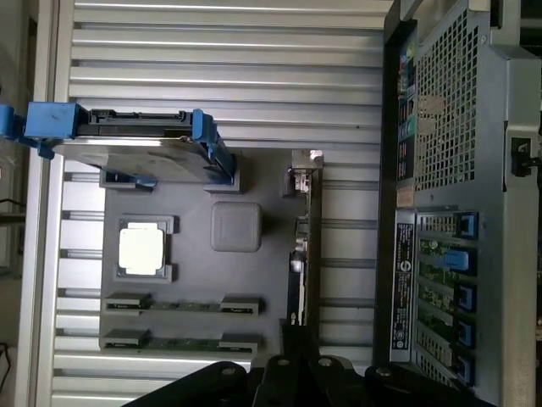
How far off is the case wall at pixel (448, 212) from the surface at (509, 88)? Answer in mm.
about 88mm
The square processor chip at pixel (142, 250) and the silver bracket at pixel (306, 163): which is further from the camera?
the square processor chip
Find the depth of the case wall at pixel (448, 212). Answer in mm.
about 230mm
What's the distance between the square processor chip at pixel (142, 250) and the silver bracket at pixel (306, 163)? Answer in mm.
about 187mm
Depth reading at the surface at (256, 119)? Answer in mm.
about 339mm
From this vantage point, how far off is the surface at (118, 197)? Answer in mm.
about 330mm
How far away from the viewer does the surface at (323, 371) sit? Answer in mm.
about 97mm
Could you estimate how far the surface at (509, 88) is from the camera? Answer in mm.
about 170mm
